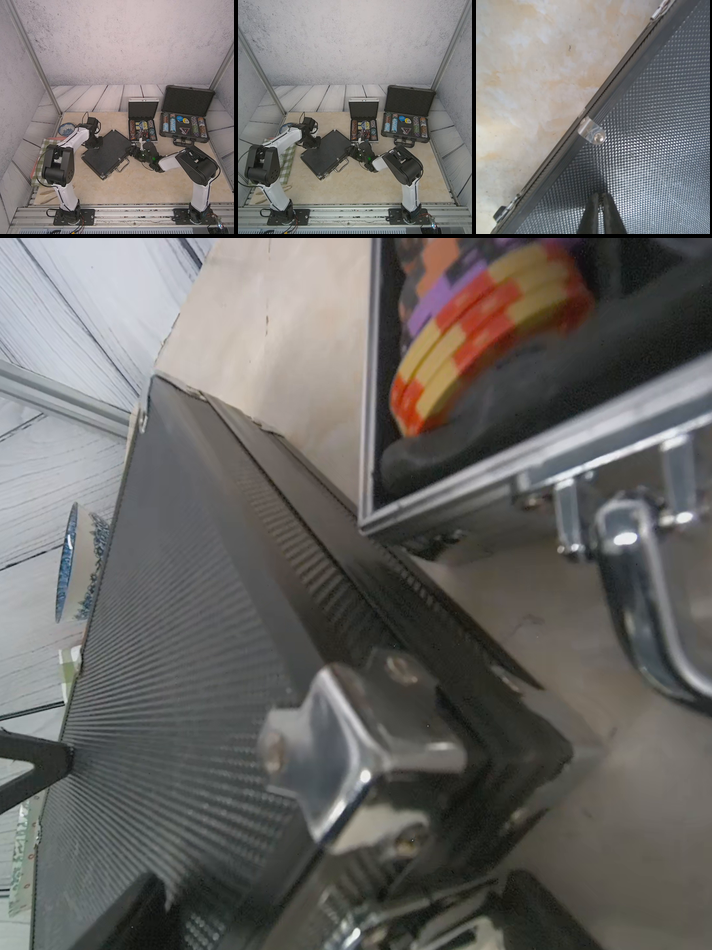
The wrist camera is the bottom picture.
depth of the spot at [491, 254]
0.082 m

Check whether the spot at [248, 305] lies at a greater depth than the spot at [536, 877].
yes

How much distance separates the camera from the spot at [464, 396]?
0.083 m

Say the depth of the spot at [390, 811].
0.054 m

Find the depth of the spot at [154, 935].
0.080 m

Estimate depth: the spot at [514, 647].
0.104 m

